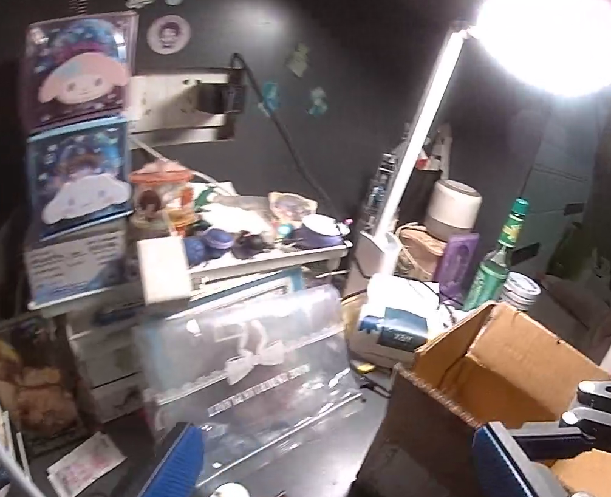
Input: depth of the open cardboard box located at (487, 373)
Tell me briefly.
Output: Roughly 32.9 cm.
Input: Report the point-to-point distance between the white lamp located at (425, 116) and the bow located at (240, 369). Answer in a sentence.
Output: It's about 36.0 cm.
Input: Is the bow located at (240, 369) nearer to the camera than the green bottle located at (493, 258), or the other way round? Answer in a sentence.
Output: The closer one is the bow.
Input: In this photo, does the point at (375, 141) lie less than 30 cm from the point the shot was taken from?
Output: no
Input: is the white lamp located at (425, 116) closer than 100 cm to the camera
Output: yes
Input: How far is the point at (438, 476) from where the picture was taken? Tell me briefly.
Output: Estimated at 22.4 cm.
Input: Estimate the camera's range to the point at (71, 327). Tell me briefly.
Output: About 28.0 cm from the camera.
Input: What's the distance from my viewpoint to the point at (186, 220)? Answer in a sentence.
Output: I'd say 36.0 cm.
